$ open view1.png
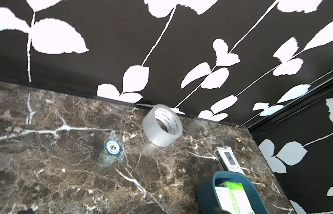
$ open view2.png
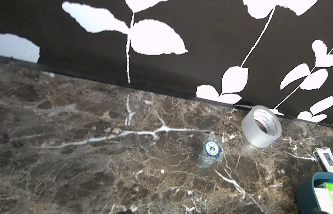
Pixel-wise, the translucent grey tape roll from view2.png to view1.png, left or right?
left
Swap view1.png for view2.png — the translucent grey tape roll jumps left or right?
right
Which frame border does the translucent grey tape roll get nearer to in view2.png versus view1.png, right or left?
right
